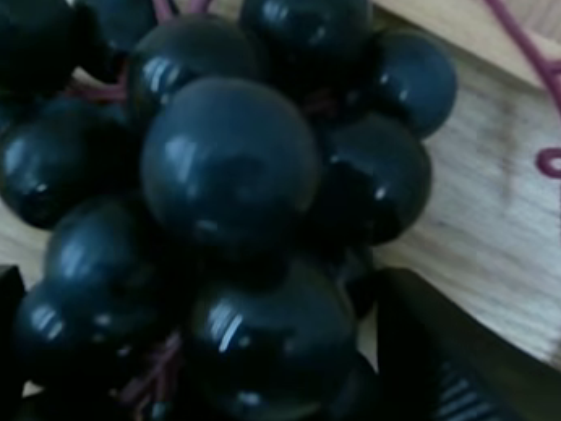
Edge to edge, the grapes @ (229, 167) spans 2.1 centimeters.
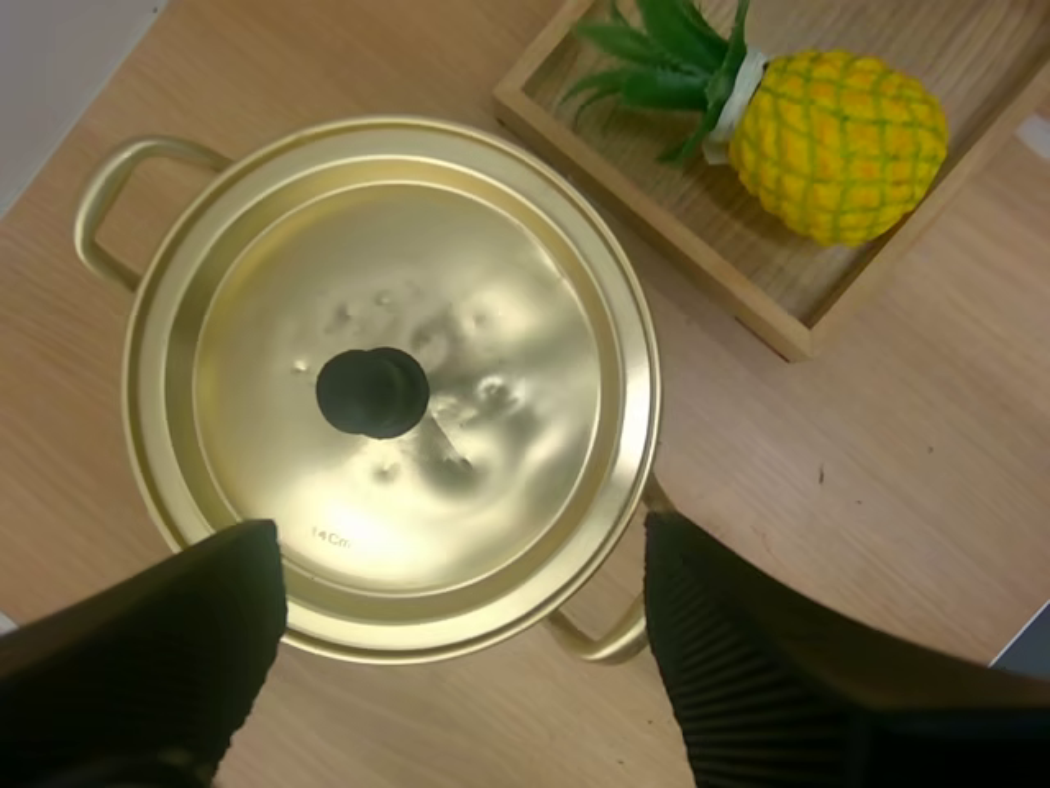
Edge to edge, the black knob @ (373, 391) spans 3.3 centimeters.
